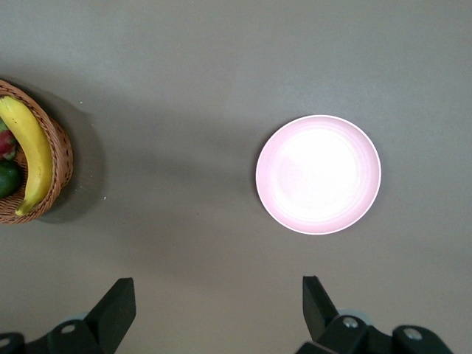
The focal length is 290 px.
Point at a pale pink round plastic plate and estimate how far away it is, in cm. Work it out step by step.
Pixel: (318, 173)
Edge pixels: (256, 174), (380, 174)
Size in the image = 380 - 256 = 124 px
Real size ≈ 19.7 cm
Distance = focal length * real size / size in the image = 290 * 19.7 / 124 = 46.1 cm
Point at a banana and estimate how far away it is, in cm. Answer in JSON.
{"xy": [17, 116], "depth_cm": 42.4}
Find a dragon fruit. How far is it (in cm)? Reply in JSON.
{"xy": [7, 139], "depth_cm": 46.0}
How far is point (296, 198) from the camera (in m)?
0.483
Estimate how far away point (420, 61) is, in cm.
42.8
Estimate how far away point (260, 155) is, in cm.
46.4
